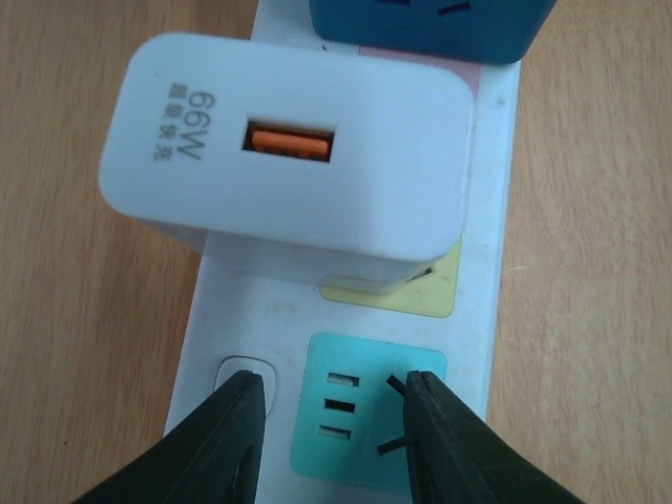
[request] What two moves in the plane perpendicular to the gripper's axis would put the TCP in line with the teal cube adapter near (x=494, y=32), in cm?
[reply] The in-plane displacement from the gripper axis to the teal cube adapter near (x=494, y=32) amounts to 4 cm right and 8 cm up.
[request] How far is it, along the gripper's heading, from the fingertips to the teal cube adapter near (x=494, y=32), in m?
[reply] Roughly 0.04 m.
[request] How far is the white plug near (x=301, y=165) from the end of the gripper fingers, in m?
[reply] The fingertips are 0.06 m from the white plug near (x=301, y=165).
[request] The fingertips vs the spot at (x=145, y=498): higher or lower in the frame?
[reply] The fingertips are higher in the frame.
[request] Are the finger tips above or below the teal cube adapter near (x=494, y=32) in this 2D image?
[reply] In the 2D image, the finger tips are below the teal cube adapter near (x=494, y=32).
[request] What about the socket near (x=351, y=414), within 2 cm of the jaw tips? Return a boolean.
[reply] true
